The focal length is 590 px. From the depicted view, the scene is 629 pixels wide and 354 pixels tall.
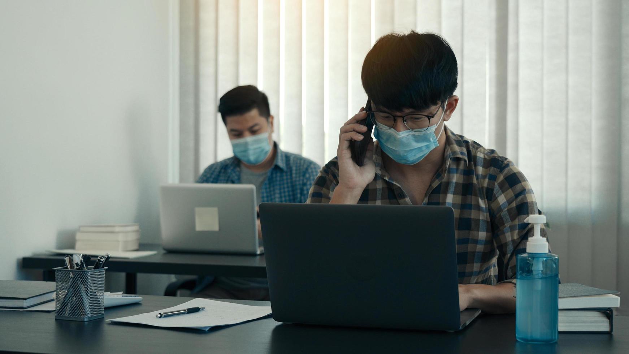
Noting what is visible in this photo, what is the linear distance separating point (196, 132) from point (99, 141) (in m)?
0.85

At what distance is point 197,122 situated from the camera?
3.51 meters

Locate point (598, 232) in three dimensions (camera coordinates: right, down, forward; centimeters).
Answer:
(143, 28, 295)

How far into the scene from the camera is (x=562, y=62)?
3002 mm

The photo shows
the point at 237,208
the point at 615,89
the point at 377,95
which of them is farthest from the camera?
the point at 615,89

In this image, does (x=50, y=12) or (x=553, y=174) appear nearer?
(x=50, y=12)

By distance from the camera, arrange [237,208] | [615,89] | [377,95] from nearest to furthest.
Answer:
[377,95] → [237,208] → [615,89]

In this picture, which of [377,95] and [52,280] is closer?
[377,95]

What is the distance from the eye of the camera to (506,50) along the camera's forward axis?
309cm

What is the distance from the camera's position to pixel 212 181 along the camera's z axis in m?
2.89

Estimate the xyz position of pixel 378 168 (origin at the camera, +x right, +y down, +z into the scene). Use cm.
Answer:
(18, -2, 160)

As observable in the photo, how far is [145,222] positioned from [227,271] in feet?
4.01

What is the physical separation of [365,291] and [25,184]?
1.75 m

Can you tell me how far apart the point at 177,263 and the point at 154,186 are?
117cm

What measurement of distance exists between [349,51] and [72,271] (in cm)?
237

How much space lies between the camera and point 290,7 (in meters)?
3.36

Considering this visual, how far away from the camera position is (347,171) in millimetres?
1567

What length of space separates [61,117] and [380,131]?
5.08 feet

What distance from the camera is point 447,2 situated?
3.16m

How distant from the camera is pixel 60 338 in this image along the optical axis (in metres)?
1.05

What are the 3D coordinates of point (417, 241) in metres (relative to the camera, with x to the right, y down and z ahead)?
(0.17, 0.11, 0.97)

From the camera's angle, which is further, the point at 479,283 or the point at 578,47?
the point at 578,47

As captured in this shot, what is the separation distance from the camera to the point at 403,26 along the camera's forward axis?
3199 millimetres
